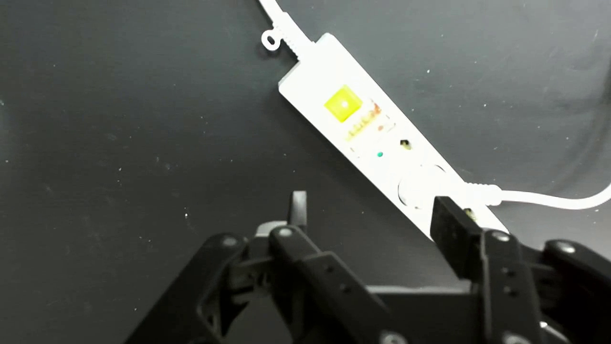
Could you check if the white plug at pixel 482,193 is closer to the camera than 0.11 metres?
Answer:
No.
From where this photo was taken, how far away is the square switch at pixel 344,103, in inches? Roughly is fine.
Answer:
Its depth is about 10 inches.
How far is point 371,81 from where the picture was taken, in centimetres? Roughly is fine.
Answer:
That's 27 centimetres.
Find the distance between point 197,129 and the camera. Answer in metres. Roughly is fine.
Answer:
0.28 metres.
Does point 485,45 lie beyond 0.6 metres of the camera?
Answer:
No.
